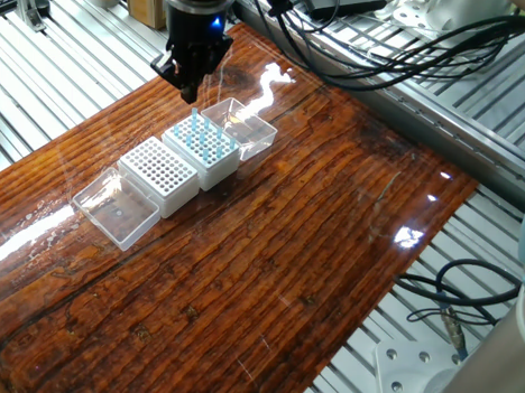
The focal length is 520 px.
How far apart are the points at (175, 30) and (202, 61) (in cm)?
7.2
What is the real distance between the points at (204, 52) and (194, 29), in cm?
6.3
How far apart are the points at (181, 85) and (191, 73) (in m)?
0.023
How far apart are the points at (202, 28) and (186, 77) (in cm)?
9.6
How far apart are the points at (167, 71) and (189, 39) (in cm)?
5.3
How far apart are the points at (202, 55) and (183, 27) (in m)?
0.072
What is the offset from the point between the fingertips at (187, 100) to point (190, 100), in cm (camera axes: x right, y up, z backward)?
0.3, -0.3, 1.6
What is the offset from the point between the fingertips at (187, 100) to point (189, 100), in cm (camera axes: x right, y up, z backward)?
0.2, -0.3, 1.6
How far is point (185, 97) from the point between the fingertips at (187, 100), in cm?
1.9
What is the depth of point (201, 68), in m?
0.705
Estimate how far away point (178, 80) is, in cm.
69.9
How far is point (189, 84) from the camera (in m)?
0.720
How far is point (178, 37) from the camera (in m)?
0.641
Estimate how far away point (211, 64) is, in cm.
72.4
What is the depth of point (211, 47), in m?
0.683
